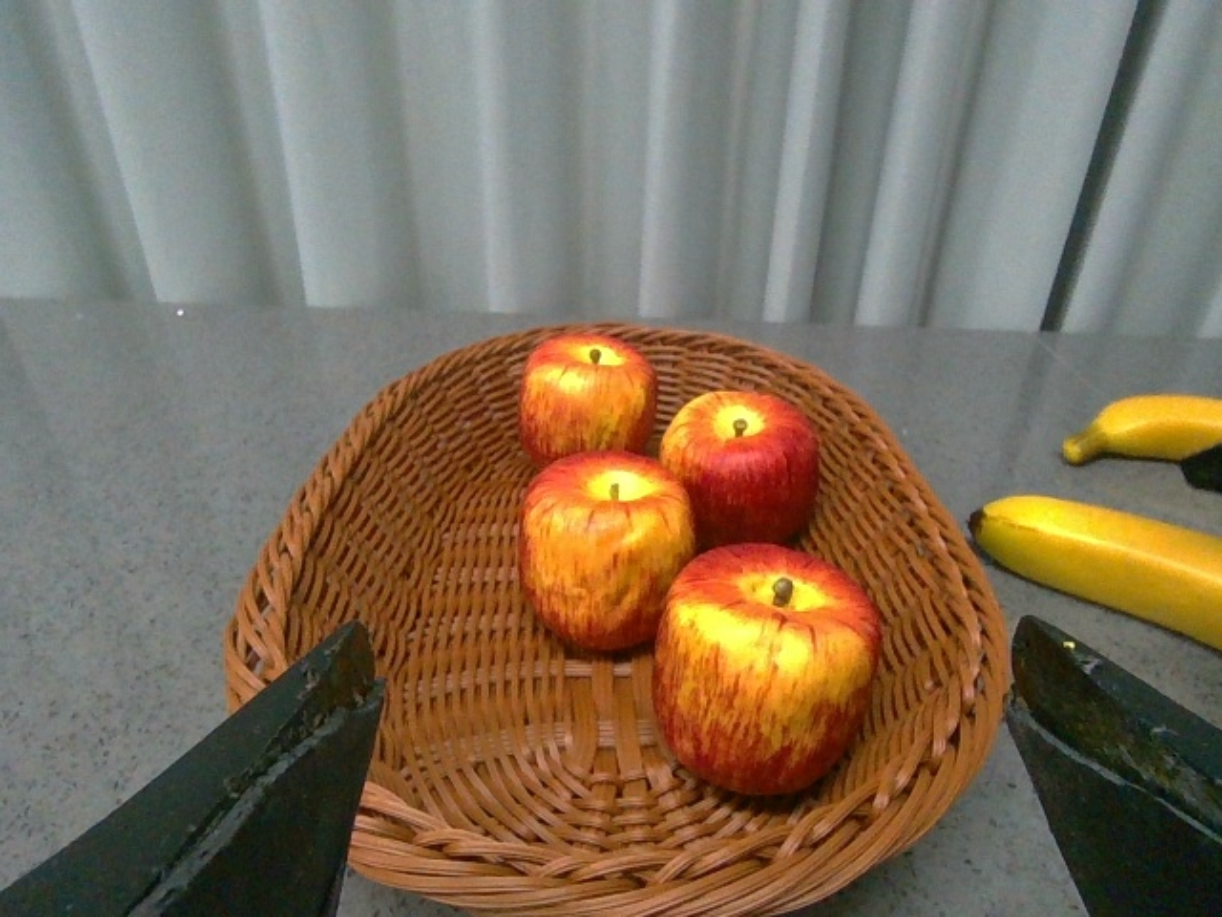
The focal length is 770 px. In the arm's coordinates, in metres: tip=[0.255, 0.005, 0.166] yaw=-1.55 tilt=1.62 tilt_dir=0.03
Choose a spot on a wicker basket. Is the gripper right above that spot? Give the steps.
Wicker basket: pixel (461, 841)
Going straight down, the gripper lands: below the image
Error right in the image ≈ -0.041 m
Error up in the image ≈ 0.028 m
Image right, in the arm's axes = (cos(yaw), sin(yaw)) = (cos(-1.55), sin(-1.55)) = (0.021, -1.000)
Image up, in the arm's axes = (-sin(yaw), cos(yaw)) = (1.000, 0.021)
Move = error right × image right + error up × image up = -0.041 × (0.021, -1.000) + 0.028 × (1.000, 0.021) = (0.027, 0.042) m
Target = tip + move = (0.255, 0.005) + (0.027, 0.042) = (0.282, 0.047) m
Distance to move = √(0.027² + 0.042²) = 0.050 m
Lined up (within 0.02 m)? 0.050 ≥ 0.02, so no
